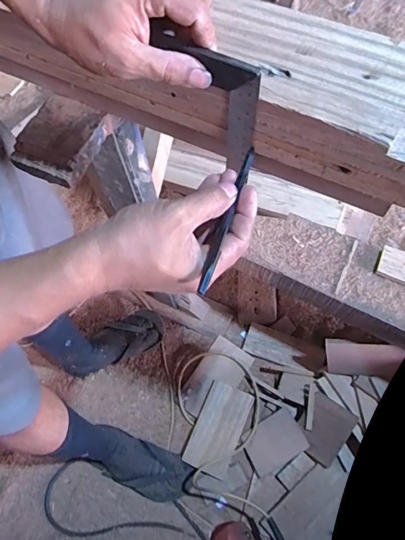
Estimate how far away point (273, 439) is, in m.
0.963
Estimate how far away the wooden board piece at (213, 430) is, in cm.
99.9
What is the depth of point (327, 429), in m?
0.930
